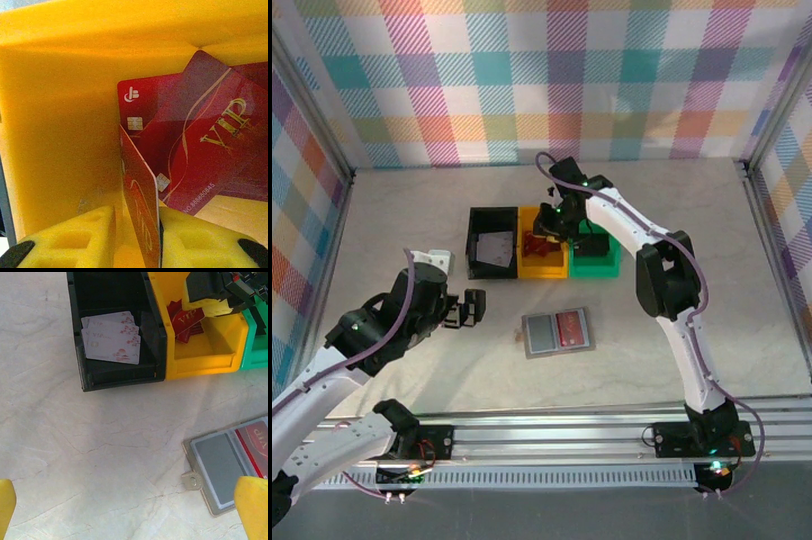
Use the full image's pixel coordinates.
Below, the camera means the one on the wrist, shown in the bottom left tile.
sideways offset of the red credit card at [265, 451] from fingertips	Right by 8.1 inches.
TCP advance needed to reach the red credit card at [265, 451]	7.3 inches.
